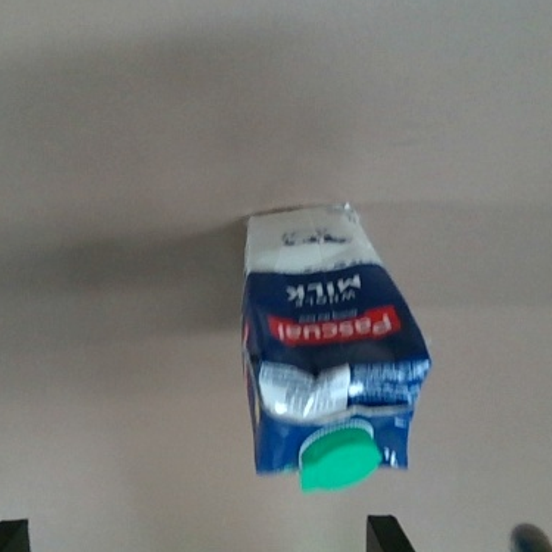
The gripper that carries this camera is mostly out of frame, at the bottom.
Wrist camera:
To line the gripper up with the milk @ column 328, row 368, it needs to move 4.7 centimeters to the right.
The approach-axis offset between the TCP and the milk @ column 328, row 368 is 6.2 centimeters.
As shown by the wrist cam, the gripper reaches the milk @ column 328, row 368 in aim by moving up.
